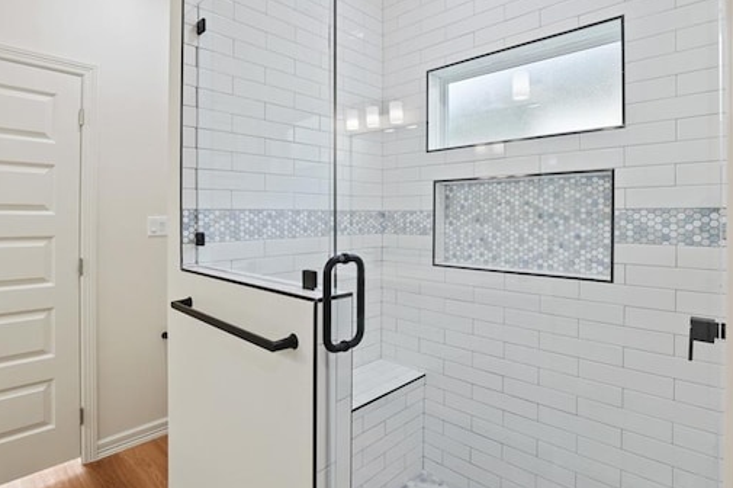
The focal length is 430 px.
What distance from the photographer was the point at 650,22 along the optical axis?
1476mm

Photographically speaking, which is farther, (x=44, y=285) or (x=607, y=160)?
(x=44, y=285)

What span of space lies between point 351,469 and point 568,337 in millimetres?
1031

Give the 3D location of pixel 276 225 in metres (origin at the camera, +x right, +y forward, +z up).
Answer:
(-0.31, 1.48, 0.06)

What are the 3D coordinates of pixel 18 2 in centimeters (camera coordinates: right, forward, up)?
(-160, 189, 111)

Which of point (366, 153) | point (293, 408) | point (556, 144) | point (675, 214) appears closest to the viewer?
point (293, 408)

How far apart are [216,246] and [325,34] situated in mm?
847

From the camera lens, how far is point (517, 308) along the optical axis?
6.09 ft

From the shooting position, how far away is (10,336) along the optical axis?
196 cm

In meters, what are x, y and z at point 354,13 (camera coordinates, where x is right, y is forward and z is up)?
(-0.06, 2.00, 1.10)

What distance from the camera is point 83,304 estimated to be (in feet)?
7.08

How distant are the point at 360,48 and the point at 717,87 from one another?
1.42 metres

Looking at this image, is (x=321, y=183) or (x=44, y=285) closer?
(x=321, y=183)

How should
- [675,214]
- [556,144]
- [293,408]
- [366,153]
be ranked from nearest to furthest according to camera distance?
[293,408], [675,214], [556,144], [366,153]

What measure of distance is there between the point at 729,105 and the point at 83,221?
8.16 ft

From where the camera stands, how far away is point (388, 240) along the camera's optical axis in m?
2.18

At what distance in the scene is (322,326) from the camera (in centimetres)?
98

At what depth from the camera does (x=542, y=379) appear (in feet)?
5.90

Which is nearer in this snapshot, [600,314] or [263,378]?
[263,378]

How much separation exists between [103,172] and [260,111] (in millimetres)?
1200

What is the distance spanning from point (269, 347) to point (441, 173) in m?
1.36

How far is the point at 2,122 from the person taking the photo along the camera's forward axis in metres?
1.87

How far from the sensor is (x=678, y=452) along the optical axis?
147 centimetres
